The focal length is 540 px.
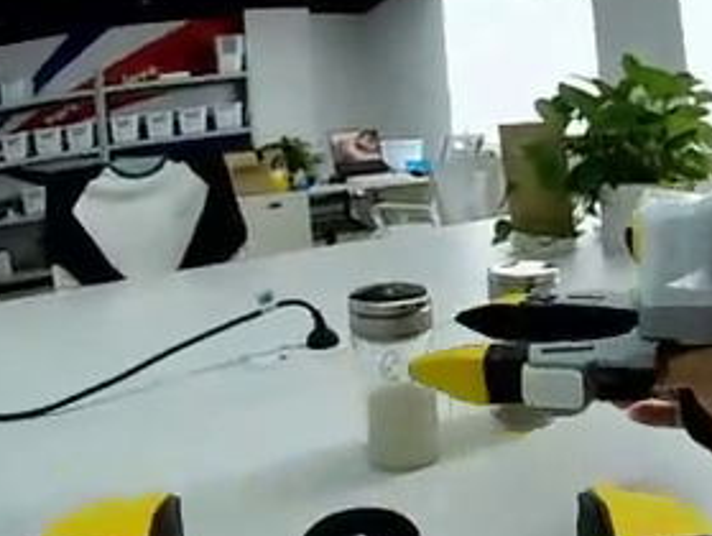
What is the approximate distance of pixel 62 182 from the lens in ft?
3.64

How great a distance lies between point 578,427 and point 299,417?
0.23 meters

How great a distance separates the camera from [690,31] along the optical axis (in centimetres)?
213.0

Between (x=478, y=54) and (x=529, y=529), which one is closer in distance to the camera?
(x=529, y=529)

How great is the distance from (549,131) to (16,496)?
109.2 centimetres

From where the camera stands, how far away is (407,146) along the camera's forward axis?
12.497ft

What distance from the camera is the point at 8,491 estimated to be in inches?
13.03

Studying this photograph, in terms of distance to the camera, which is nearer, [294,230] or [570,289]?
[570,289]

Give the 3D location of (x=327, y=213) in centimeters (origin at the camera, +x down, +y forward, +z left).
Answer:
(-40.4, 394.6, 20.8)

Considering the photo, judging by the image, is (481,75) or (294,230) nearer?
(294,230)

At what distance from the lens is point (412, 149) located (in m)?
3.83

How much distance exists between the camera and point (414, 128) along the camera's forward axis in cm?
499.5

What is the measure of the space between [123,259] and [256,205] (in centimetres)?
182.9

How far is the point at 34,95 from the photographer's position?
4.35 m

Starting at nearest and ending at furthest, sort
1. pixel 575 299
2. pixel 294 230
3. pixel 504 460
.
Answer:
pixel 575 299 → pixel 504 460 → pixel 294 230

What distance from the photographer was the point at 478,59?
391.9 cm

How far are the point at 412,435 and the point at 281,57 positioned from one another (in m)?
5.34

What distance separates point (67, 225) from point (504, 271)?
1045 millimetres

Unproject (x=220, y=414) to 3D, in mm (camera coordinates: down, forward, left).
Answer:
(132, 462, 123)

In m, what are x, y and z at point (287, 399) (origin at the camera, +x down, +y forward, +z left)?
(0.122, 0.486, 0.065)

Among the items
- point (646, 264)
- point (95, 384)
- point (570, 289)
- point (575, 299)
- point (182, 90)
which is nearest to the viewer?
point (646, 264)

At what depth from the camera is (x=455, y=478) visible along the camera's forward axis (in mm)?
339

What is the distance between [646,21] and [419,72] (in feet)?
8.56
